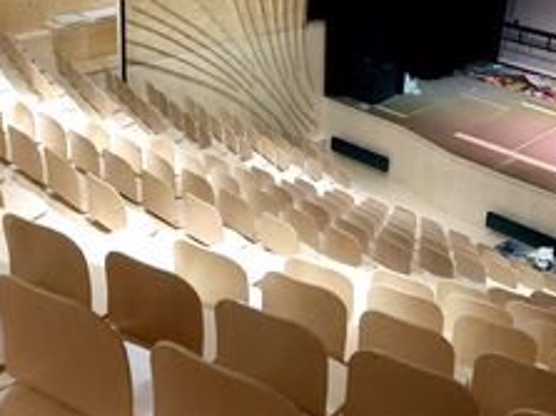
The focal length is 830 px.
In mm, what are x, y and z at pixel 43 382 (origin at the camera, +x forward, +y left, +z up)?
(2132, 578, -422)

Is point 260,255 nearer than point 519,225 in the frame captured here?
Yes

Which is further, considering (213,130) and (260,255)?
(213,130)

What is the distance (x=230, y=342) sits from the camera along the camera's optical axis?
2.41 m

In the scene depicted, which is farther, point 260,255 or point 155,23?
point 155,23

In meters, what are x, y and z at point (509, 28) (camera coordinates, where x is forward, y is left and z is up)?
(13.47, -3.84, 2.99)

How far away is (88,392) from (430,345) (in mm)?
1313

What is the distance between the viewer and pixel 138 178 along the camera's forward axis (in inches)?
206

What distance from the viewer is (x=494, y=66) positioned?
44.5 feet

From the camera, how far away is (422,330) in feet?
9.59

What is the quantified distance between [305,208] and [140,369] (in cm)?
406

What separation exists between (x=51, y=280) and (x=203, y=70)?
868 centimetres

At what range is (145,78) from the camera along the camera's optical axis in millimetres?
10726

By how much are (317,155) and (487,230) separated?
241 centimetres

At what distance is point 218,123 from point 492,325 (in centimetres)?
685

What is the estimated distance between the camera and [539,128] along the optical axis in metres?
11.6

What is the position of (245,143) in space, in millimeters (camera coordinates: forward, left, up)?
(9553, 369, 768)

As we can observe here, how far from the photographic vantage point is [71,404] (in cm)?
212

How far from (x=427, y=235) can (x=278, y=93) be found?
513cm

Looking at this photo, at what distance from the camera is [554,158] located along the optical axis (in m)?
10.7

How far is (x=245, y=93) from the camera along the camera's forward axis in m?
11.5
